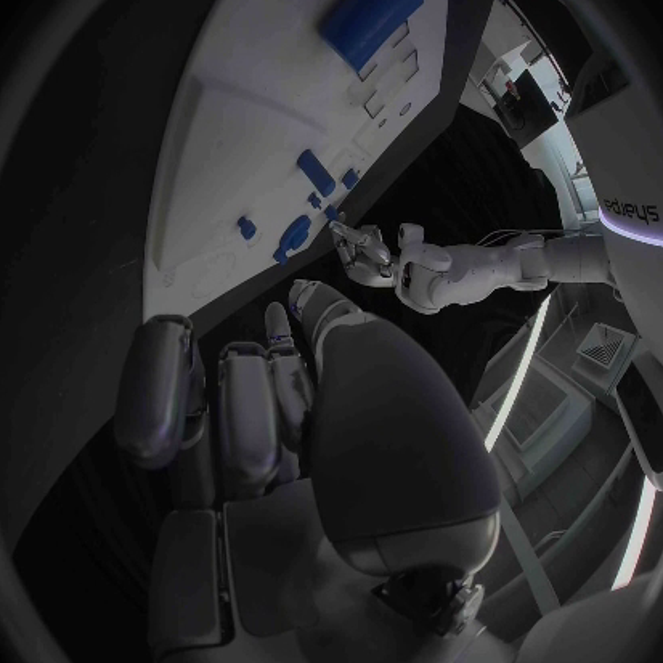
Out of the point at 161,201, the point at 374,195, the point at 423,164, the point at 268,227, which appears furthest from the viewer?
the point at 423,164

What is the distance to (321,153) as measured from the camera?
0.191 m

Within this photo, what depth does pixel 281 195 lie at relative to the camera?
0.200m

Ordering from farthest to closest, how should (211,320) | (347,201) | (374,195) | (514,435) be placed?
(514,435), (374,195), (347,201), (211,320)

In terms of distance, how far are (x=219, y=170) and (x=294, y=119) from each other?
6.3 centimetres

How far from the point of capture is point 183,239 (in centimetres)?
12.7

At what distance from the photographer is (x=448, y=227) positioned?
3.462 feet

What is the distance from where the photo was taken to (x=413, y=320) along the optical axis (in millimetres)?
1094

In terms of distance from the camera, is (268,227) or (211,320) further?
(211,320)

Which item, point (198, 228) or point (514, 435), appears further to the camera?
point (514, 435)

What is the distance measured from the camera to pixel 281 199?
0.686 ft

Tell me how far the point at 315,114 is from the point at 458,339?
1241 millimetres

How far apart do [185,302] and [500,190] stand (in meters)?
1.681

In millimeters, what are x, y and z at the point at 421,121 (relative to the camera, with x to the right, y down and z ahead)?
(188, -361, 357)

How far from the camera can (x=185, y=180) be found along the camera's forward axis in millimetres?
95

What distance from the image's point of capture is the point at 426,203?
3.347ft

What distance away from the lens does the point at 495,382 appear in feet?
6.666

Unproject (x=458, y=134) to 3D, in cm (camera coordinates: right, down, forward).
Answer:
(79.7, -102.1, 102.7)

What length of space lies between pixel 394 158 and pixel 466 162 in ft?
3.397

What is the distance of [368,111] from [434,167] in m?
1.166

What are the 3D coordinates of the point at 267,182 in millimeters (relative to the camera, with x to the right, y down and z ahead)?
(-54, -102, 163)

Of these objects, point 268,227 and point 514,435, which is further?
point 514,435

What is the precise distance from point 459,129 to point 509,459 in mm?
2283
